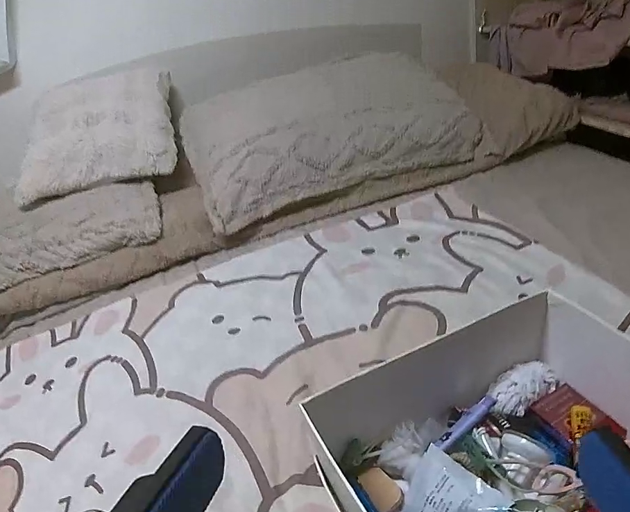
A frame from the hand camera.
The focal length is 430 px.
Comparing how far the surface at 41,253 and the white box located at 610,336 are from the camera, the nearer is the white box located at 610,336.
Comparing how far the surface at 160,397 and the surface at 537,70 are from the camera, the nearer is the surface at 160,397.
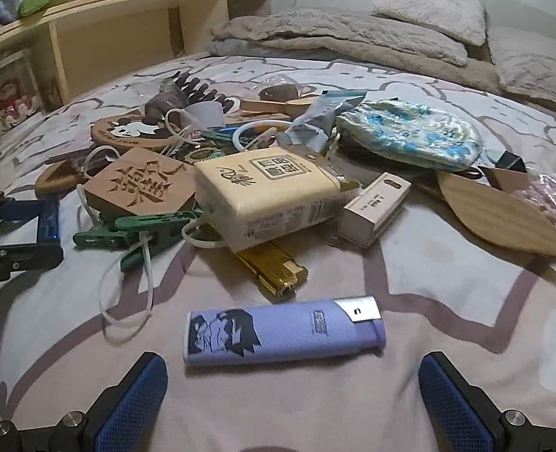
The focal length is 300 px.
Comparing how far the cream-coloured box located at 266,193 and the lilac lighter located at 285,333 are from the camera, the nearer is the lilac lighter.
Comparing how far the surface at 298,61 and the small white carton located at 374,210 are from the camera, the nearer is the small white carton located at 374,210.
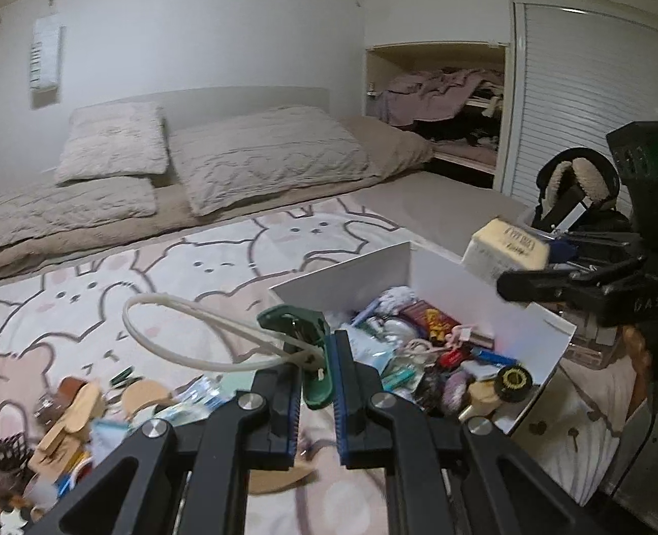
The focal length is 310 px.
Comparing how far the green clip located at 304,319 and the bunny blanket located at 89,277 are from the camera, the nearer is the green clip.
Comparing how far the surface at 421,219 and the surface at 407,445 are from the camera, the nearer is the surface at 407,445.
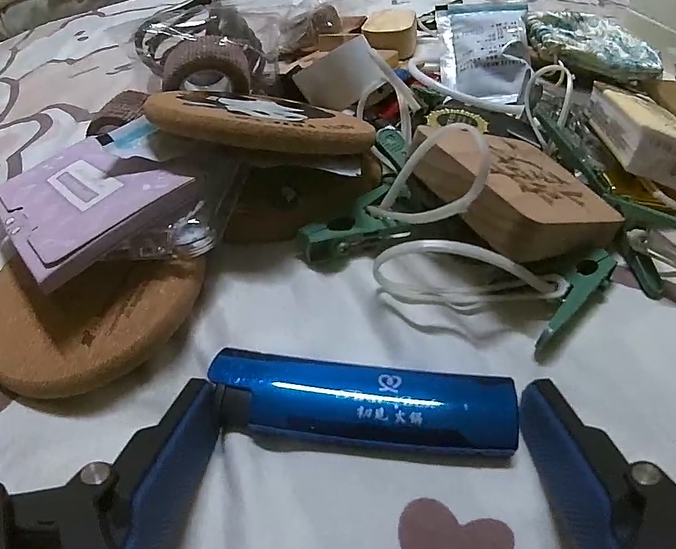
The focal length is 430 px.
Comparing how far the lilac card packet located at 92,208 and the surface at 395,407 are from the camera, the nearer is the surface at 395,407.
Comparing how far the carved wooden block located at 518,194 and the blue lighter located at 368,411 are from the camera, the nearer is the blue lighter.
